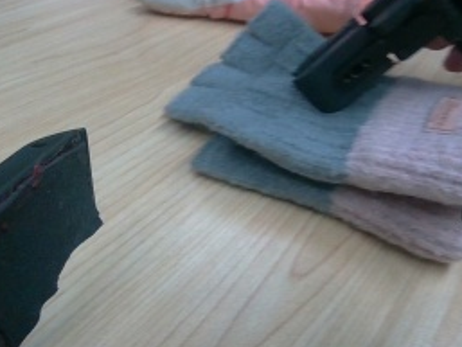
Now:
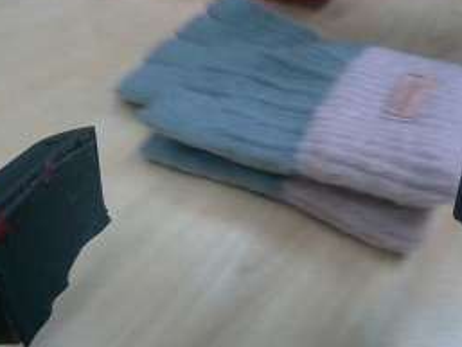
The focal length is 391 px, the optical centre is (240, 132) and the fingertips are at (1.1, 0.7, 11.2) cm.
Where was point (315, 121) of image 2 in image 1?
[360, 136]
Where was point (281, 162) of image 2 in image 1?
[331, 167]
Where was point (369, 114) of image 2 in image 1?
[410, 129]
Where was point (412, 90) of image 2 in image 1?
[449, 108]
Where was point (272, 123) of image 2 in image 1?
[319, 138]
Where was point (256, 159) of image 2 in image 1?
[307, 162]
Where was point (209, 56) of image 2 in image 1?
[253, 80]
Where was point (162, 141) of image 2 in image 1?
[212, 155]
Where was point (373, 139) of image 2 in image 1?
[417, 147]
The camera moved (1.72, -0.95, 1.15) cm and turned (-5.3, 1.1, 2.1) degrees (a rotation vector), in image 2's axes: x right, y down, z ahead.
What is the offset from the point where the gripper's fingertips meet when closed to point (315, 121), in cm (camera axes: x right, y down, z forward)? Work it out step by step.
Same point in image 1: (360, 136)
Lens distortion: small
Without the rotation = (360, 136) rotated by (5.3, -1.1, -2.1) degrees = (352, 96)
Parallax in x = 352 - 315 = 37 px
Pixels from centre = 352 - 240 = 112 px
Depth = (focal length * move right - pixels from centre * move ahead) / parallax = (391 * 1.72 - 112 * 1.15) / 37 = (672.52 - 128.8) / 37 = 543.72 / 37 = 14.7 cm
Right of the camera = (x - centre x) * depth / focal length = (315 - 240) * 14.7 / 391 = 2.8 cm
Down from the camera = (y - centre y) * depth / focal length = (121 - 132) * 14.7 / 391 = -0.4 cm
From the fingertips = (right, down, depth) - fingertips = (2.8, -0.4, 14.7) - (1.1, 0.7, 11.2) = (1.7, -1.1, 3.5) cm
Between the fingers? no
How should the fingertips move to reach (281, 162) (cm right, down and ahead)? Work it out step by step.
Same point in image 1: (331, 167)
Lens distortion: small
Without the rotation = (331, 167) rotated by (5.3, -1.1, -2.1) degrees = (323, 127)
Parallax in x = 323 - 281 = 42 px
Pixels from centre = 323 - 240 = 83 px
Depth = (focal length * move right - pixels from centre * move ahead) / parallax = (391 * 1.72 - 83 * 1.15) / 42 = (672.52 - 95.45) / 42 = 577.07 / 42 = 13.7 cm
Right of the camera = (x - centre x) * depth / focal length = (281 - 240) * 13.7 / 391 = 1.4 cm
Down from the camera = (y - centre y) * depth / focal length = (162 - 132) * 13.7 / 391 = 1.1 cm
From the fingertips = (right, down, depth) - fingertips = (1.4, 1.1, 13.7) - (1.1, 0.7, 11.2) = (0.3, 0.4, 2.5) cm
Between the fingers? no
